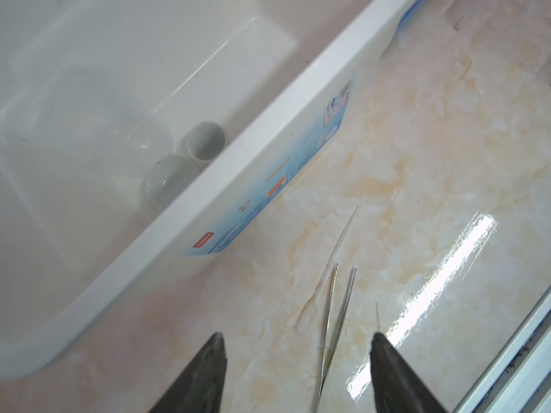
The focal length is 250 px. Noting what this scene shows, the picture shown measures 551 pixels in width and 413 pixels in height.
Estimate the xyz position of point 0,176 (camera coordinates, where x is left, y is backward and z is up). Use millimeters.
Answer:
(200, -201, 21)

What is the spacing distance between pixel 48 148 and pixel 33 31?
3.57 inches

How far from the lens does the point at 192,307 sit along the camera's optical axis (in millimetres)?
286

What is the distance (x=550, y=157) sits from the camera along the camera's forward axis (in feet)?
0.819

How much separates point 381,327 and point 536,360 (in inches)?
5.82

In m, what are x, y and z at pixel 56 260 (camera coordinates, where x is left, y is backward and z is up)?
(0.146, -0.181, -0.034)

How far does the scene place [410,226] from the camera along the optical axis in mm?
263

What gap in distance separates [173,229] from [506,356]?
32.1 centimetres

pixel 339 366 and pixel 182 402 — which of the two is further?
pixel 339 366

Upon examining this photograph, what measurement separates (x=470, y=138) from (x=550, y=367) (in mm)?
226

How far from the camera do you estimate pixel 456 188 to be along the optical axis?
261 millimetres

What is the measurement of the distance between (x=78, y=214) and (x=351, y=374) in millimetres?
289

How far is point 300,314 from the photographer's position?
0.874ft

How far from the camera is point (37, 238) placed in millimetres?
184

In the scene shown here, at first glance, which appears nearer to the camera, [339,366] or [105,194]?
[339,366]

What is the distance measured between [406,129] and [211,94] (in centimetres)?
24.2

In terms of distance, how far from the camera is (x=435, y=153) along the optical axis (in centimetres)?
27.1

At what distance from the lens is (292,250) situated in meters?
0.279

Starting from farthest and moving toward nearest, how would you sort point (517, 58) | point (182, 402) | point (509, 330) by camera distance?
point (517, 58), point (509, 330), point (182, 402)

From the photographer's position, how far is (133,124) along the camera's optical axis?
0.322 meters

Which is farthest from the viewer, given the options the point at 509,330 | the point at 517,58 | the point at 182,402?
the point at 517,58

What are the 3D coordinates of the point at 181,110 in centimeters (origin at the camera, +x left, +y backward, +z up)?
(11.6, -32.5, 11.3)

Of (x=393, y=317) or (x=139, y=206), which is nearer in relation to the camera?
(x=393, y=317)
